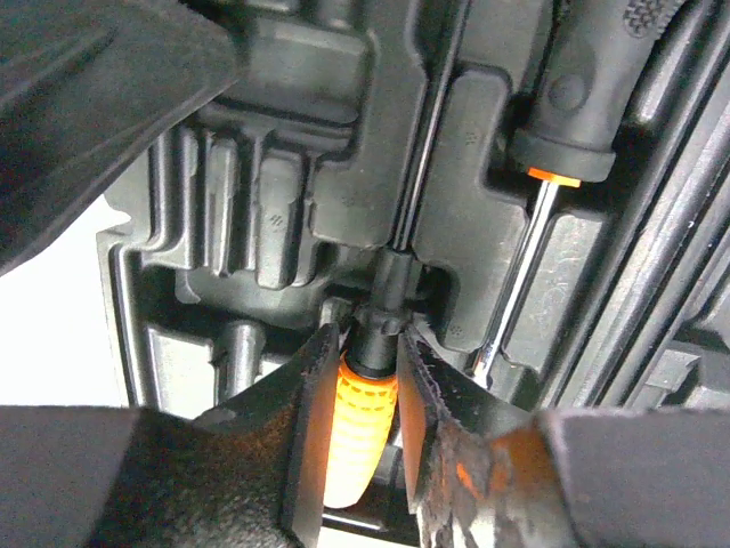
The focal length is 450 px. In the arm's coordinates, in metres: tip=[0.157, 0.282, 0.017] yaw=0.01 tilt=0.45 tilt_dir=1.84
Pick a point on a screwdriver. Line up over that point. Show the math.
Screwdriver: pixel (359, 440)
Spot straight below the gripper: (366, 334)
Error right in the image ≈ 0.001 m
Error up in the image ≈ -0.029 m
Image right, in the arm's axes = (cos(yaw), sin(yaw)) = (cos(0.01), sin(0.01)) = (1.000, 0.010)
Image up, in the arm's axes = (-sin(yaw), cos(yaw)) = (-0.010, 1.000)
Move = error right · image right + error up · image up = 0.001 · (1.000, 0.010) + (-0.029) · (-0.010, 1.000) = (0.001, -0.029) m
Goal = tip + move = (0.157, 0.282) + (0.001, -0.029) = (0.158, 0.253) m
Distance to move = √(0.001² + (-0.029)²) = 0.029 m
Lined up already (within 0.02 m)? 0.029 ≥ 0.02, so no
